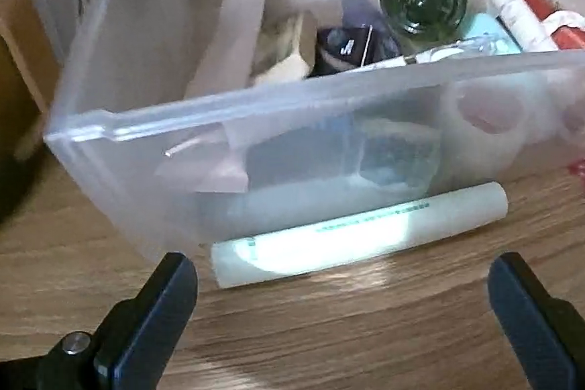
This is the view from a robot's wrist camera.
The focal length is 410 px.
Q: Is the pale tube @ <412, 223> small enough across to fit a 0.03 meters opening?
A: Yes.
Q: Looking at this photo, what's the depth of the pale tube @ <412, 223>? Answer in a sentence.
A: From the viewpoint of this photo, the pale tube @ <412, 223> is 0.14 meters away.
